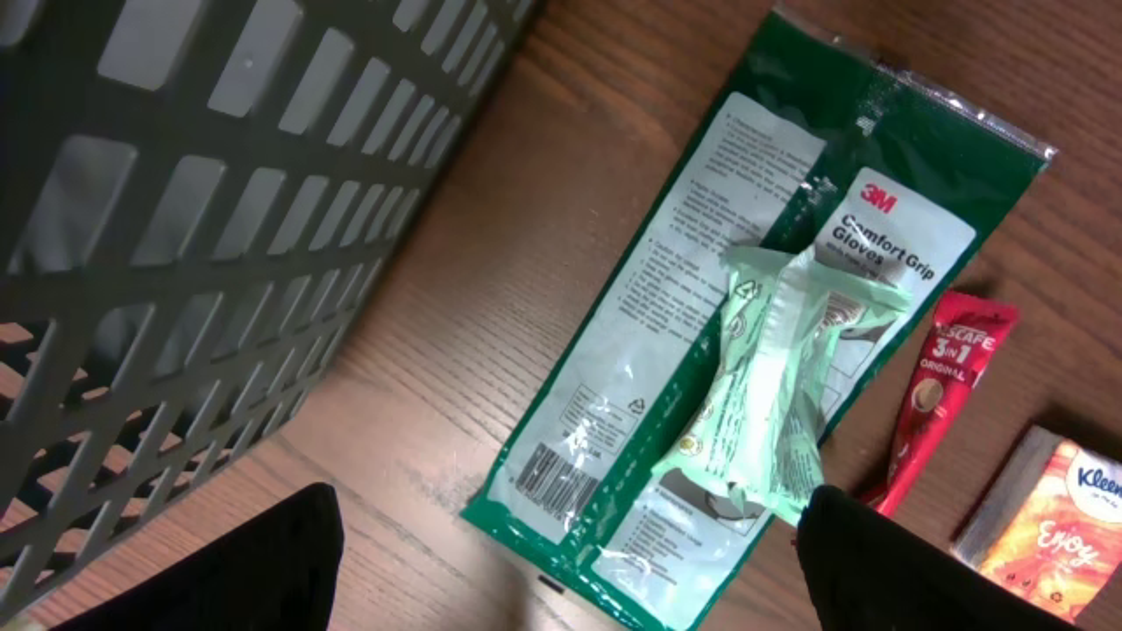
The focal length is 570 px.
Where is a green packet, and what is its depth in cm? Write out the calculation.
Position in the image: (745, 454)
Edge pixels: (717, 500), (823, 265)
Apparent size = √((823 - 717)² + (500 - 265)²) = 258 px
Real size ≈ 11.7 cm
Distance from the camera = focal length · real size / apparent size = 570 · 11.7 / 258 = 25.8 cm
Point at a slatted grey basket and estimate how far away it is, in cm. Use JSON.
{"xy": [232, 128], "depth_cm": 11.5}
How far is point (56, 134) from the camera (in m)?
0.081
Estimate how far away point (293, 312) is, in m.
0.202
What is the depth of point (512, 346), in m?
0.306
